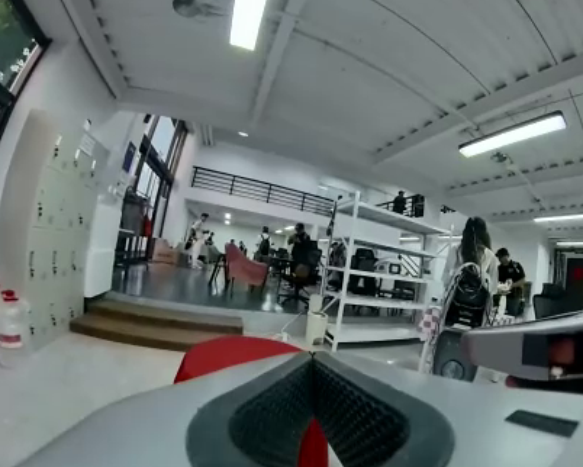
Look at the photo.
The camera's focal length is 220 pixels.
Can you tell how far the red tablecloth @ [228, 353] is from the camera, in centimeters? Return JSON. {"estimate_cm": 75.9}
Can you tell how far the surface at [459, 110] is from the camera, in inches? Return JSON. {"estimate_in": 71.3}
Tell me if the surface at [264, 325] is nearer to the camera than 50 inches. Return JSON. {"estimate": false}
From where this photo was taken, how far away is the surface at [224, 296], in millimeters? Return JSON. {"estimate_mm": 3238}
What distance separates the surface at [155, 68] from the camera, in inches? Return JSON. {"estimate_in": 78.8}
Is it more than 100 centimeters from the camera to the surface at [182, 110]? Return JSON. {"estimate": true}
